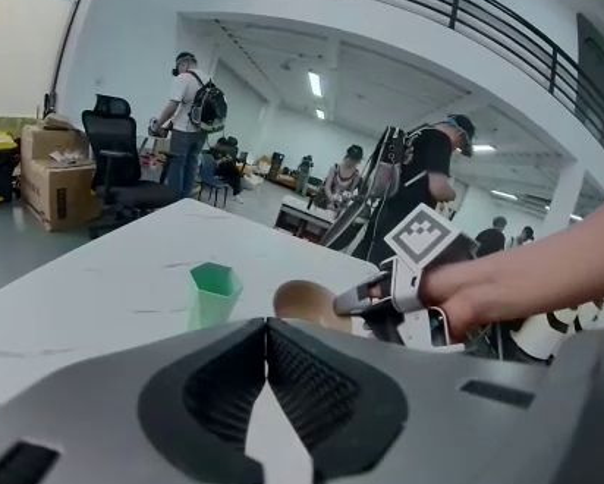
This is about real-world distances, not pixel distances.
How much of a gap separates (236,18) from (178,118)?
1557 millimetres

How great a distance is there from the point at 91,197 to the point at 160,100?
1.779 meters

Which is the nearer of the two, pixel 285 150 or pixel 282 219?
pixel 282 219

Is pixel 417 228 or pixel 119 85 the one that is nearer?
pixel 417 228

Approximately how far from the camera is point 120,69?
1416mm

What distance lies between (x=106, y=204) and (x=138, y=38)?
6.792 ft

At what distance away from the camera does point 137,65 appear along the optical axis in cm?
156.5

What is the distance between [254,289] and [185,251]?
0.556ft

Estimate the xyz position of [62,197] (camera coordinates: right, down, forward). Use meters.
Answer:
(-1.716, -0.267, 1.017)

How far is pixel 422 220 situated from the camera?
24.9 cm

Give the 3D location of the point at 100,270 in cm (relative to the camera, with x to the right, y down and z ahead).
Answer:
(-32.6, 5.9, 27.6)

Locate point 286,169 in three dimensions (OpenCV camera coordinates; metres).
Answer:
(-0.337, -1.709, 5.011)

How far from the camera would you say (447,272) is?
8.55 inches

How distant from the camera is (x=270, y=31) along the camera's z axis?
2251mm

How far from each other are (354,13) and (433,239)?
2.610 metres

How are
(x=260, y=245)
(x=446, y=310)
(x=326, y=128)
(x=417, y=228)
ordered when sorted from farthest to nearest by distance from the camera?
1. (x=326, y=128)
2. (x=260, y=245)
3. (x=417, y=228)
4. (x=446, y=310)

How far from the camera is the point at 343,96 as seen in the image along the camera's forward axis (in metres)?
4.124

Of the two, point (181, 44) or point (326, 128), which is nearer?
point (181, 44)

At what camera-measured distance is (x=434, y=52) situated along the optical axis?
1.601 m

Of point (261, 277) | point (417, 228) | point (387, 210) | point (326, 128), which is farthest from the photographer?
point (326, 128)

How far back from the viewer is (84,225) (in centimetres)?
131.4

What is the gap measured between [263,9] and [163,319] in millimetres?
2862

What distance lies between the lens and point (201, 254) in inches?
17.66
